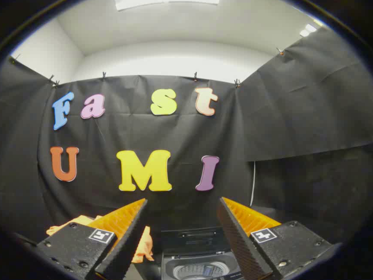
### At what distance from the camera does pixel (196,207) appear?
About 88.5 centimeters

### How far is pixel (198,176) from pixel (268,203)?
About 57.0 centimeters

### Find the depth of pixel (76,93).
About 87.1 centimeters

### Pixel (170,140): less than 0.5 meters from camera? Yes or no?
No

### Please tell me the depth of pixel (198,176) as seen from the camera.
About 92.1 centimeters

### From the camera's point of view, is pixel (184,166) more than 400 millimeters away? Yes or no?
Yes

